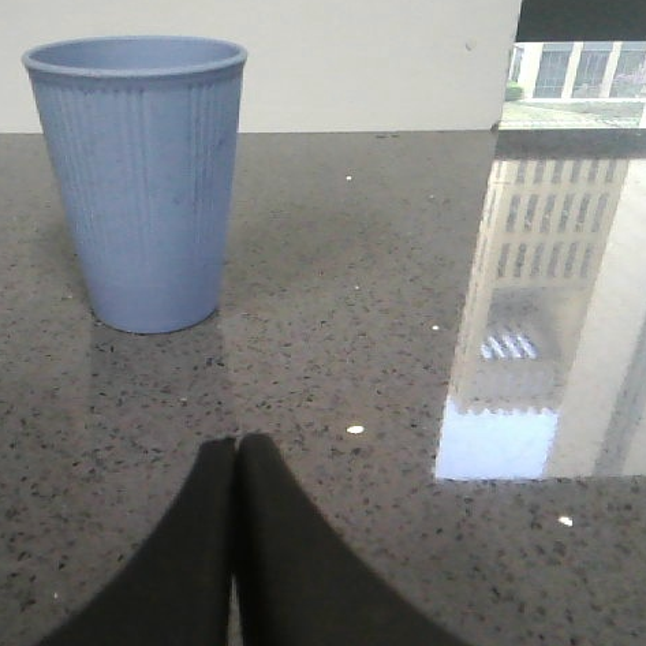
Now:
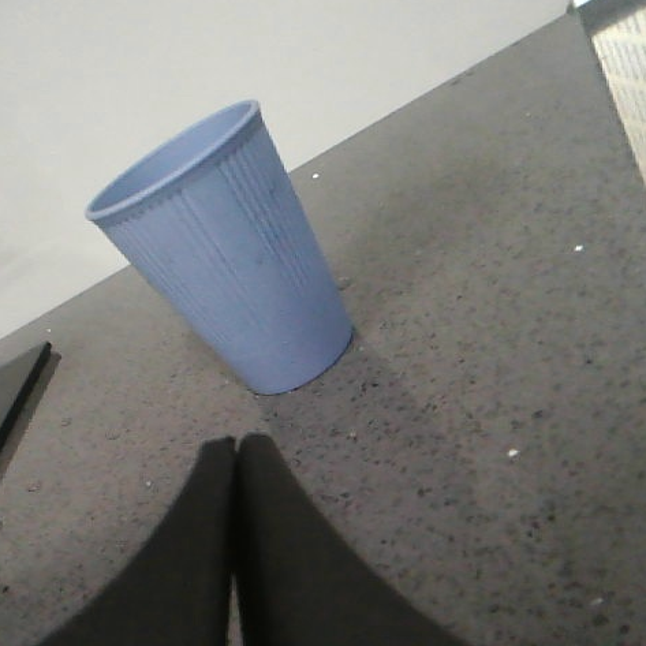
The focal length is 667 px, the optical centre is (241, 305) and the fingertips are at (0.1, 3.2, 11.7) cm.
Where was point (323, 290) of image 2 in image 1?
[214, 257]
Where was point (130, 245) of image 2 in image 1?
[58, 114]
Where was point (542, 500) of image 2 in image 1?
[336, 525]
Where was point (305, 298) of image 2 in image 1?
[196, 256]
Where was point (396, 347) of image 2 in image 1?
[252, 340]
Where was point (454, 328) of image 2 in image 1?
[309, 346]
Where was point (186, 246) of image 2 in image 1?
[116, 147]
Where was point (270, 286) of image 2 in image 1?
[174, 229]
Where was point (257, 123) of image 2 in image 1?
[238, 71]
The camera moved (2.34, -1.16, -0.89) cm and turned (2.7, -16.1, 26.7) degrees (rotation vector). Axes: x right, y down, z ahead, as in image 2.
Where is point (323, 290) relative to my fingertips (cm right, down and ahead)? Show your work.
In image 1: (214, 257)
Lens distortion: small
With the camera's turn undone = (214, 257) rotated by (-2.7, 16.1, -26.7) degrees = (385, 261)
Parallax in x = 385 - 323 = 62 px
Pixels from centre = 385 - 241 = 144 px
Depth = (focal length × move right - pixels from centre × move ahead) / parallax = (667 × 2.34 - 144 × (-0.89)) / 62 = (1560.78 - (-128.16)) / 62 = 1688.94 / 62 = 27.2 cm
Right of the camera = (x - centre x) × depth / focal length = (323 - 241) × 27.2 / 667 = 3.3 cm
Down from the camera = (y - centre y) × depth / focal length = (290 - 305) × 27.2 / 667 = -0.6 cm
Offset = (right, down, depth) - fingertips = (3.3, -0.6, 27.2) - (0.1, 3.2, 11.7) = (3.2, -3.8, 15.5) cm
Between the fingers? no
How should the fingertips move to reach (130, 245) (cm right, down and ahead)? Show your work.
In image 1: (58, 114)
Lens distortion: small
With the camera's turn undone = (58, 114) rotated by (-2.7, 16.1, -26.7) degrees = (190, 210)
Parallax in x = 190 - 130 = 60 px
Pixels from centre = 190 - 241 = -51 px
Depth = (focal length × move right - pixels from centre × move ahead) / parallax = (667 × 2.34 - (-51) × (-0.89)) / 60 = (1560.78 - 45.39) / 60 = 1515.39 / 60 = 25.3 cm
Right of the camera = (x - centre x) × depth / focal length = (130 - 241) × 25.3 / 667 = -4.2 cm
Down from the camera = (y - centre y) × depth / focal length = (245 - 305) × 25.3 / 667 = -2.3 cm
Offset = (right, down, depth) - fingertips = (-4.2, -2.3, 25.3) - (0.1, 3.2, 11.7) = (-4.3, -5.5, 13.6) cm
Between the fingers? no
